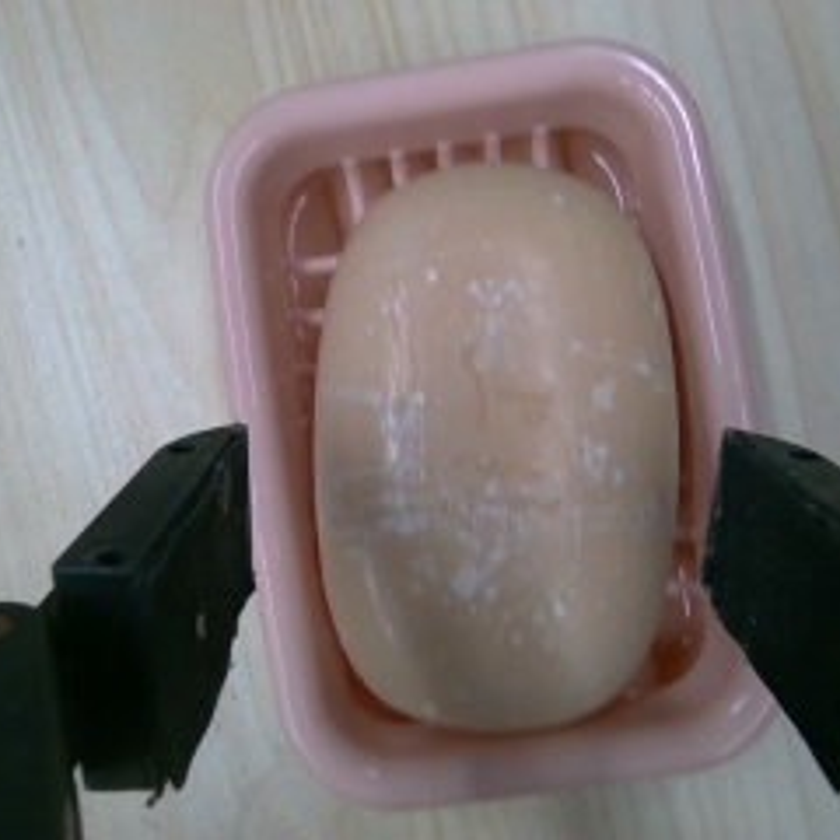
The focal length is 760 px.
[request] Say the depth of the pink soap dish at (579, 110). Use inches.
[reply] 5.1
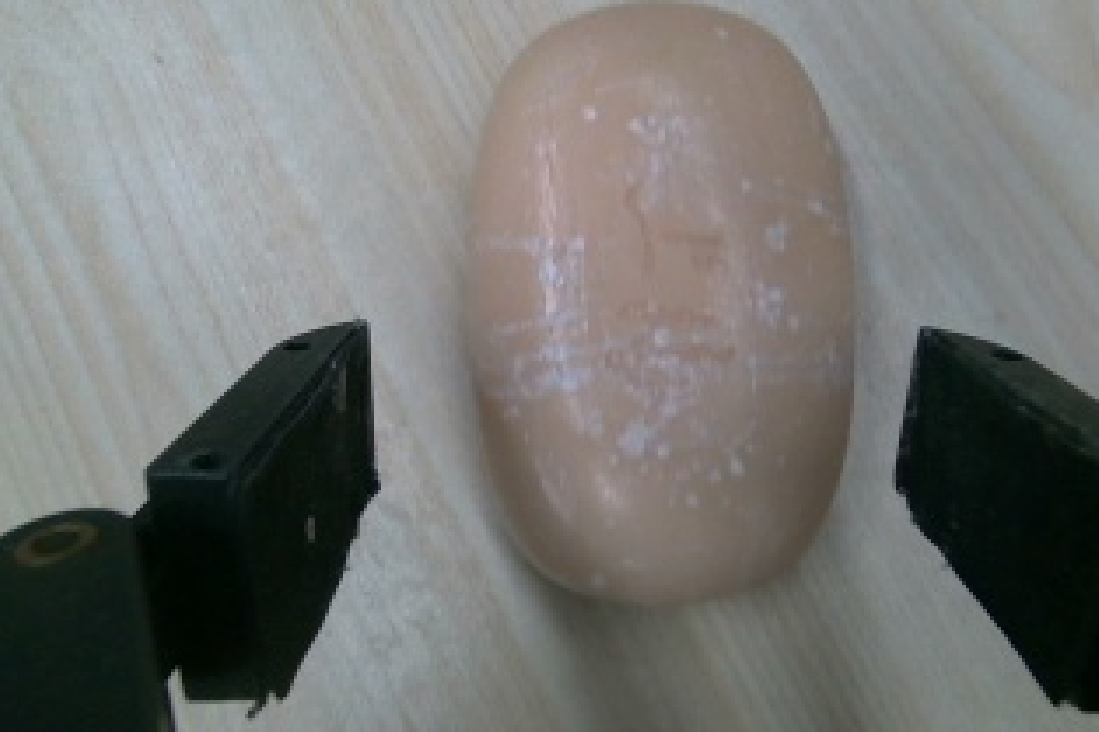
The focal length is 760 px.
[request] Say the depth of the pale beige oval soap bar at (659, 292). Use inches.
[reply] 4.2
